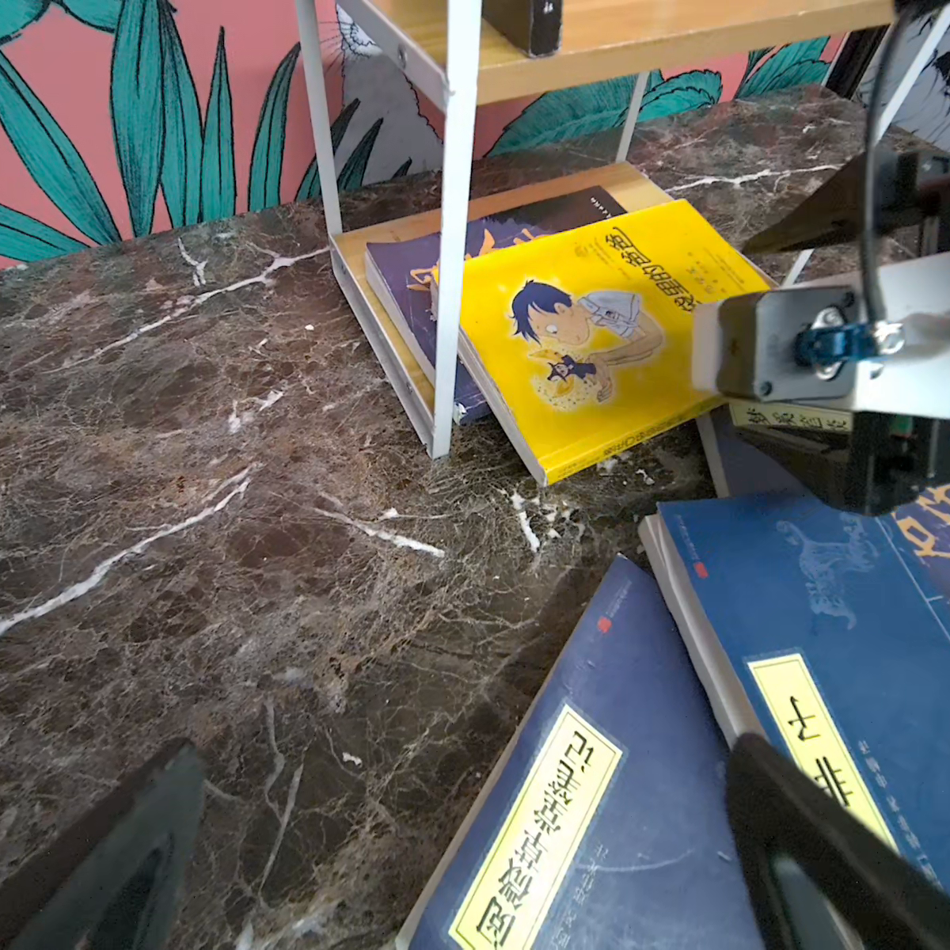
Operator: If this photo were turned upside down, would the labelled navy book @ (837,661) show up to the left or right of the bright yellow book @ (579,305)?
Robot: Left
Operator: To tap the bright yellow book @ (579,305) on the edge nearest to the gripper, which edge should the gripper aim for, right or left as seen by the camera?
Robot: Left
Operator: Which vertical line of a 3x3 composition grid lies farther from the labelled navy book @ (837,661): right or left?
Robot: Left
